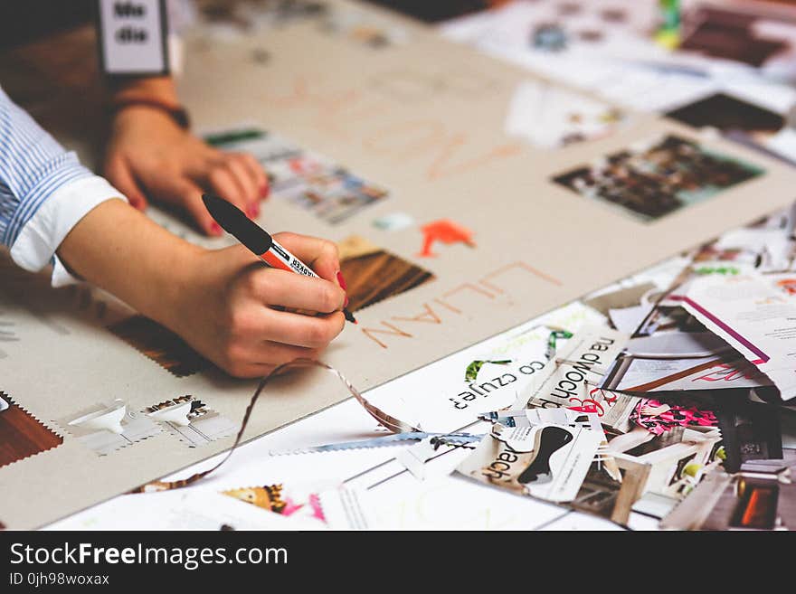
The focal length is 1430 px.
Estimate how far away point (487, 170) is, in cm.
118.7
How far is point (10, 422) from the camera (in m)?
0.886
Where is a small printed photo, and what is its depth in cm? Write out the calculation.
Position in the image: (658, 176)
Edges: (553, 180), (761, 169)
Span in pixels = sqrt((761 - 553)^2 + (180 - 169)^2) = 208 px
True span ≈ 17.1 cm
Depth = focal length * true span / span in pixels = 1430 * 17.1 / 208 = 117.6 cm
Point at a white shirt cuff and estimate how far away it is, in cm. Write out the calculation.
Position in the image: (59, 225)
Edges: (23, 268), (99, 176)
Span in pixels = sqrt((99 - 23)^2 + (268 - 176)^2) = 119 px
True span ≈ 8.0 cm
Depth = focal length * true span / span in pixels = 1430 * 8.0 / 119 = 96.1 cm
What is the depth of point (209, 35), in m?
1.481
